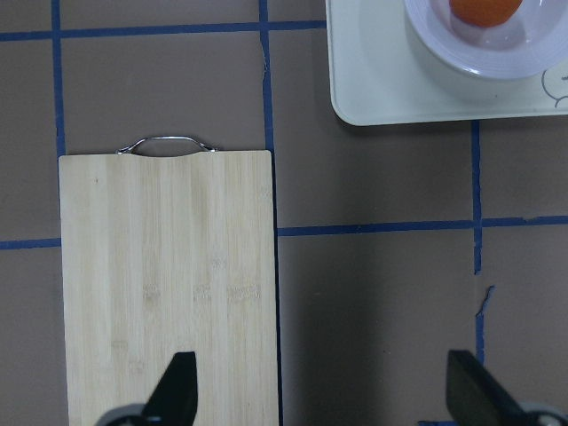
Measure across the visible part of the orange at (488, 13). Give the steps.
Physical size: about 6.2 cm
Edges: (453, 13), (513, 13)
Size in pixels = 513 - 453 = 60 px
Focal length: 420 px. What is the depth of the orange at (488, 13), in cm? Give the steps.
Distance from the camera = focal length * physical size / size in pixels = 420 * 6.2 / 60 = 43.4 cm
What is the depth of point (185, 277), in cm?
46.8
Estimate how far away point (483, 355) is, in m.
0.484
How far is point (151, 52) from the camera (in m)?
0.464
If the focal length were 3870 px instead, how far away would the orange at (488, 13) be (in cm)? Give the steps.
Distance from the camera = focal length * physical size / size in pixels = 3870 * 6.2 / 60 = 399.9 cm
